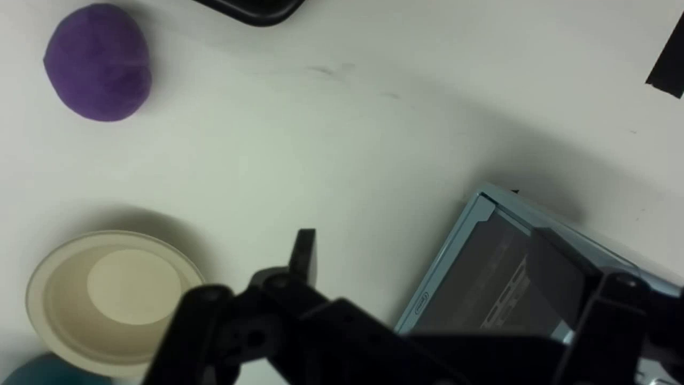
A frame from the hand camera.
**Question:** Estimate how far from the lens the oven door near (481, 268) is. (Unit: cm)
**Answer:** 36.6 cm.

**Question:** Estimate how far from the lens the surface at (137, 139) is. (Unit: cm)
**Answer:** 35.3 cm.

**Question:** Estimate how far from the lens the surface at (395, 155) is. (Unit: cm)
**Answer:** 39.3 cm.

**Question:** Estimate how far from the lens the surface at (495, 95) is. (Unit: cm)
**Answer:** 38.8 cm.

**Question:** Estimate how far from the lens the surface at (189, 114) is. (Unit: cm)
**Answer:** 35.2 cm.

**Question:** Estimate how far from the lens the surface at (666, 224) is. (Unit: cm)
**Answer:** 47.5 cm.

